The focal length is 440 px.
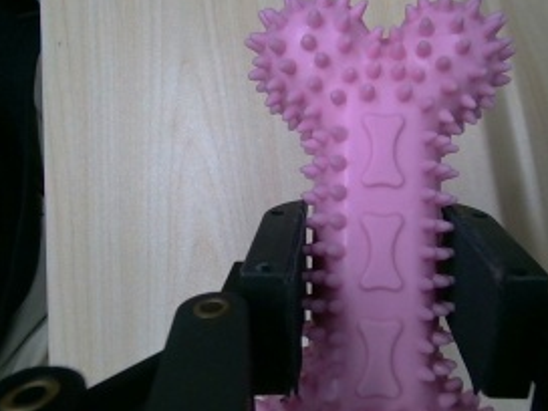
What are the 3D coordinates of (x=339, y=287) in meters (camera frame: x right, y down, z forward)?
(0.011, 0.014, 0.074)

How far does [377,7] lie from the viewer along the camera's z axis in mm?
194

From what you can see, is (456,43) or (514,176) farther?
(514,176)

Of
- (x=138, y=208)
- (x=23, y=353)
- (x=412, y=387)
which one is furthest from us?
(x=23, y=353)

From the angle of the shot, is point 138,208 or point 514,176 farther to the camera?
point 138,208

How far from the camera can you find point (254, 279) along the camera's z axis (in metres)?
0.069

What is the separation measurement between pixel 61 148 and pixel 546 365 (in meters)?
0.208

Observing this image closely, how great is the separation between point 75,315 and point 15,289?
104 millimetres

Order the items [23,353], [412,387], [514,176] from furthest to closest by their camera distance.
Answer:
[23,353]
[514,176]
[412,387]

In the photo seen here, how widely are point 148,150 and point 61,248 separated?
0.056 meters

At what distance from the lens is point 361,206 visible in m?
0.075

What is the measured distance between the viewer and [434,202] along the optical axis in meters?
0.074

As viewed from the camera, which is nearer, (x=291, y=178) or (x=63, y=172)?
(x=291, y=178)

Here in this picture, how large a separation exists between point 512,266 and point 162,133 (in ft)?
0.552

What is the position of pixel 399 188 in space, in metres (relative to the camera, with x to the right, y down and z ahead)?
(0.022, -0.003, 0.074)

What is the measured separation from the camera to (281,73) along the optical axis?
0.081 meters

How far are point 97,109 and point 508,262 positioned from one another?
0.194 meters

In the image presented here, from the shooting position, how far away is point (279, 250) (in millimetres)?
76

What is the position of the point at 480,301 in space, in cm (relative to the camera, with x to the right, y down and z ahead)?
(3.4, 1.6, 6.9)

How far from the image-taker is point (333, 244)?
7.4 centimetres

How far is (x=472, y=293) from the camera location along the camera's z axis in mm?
72

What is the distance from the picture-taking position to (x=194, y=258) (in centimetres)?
19.0
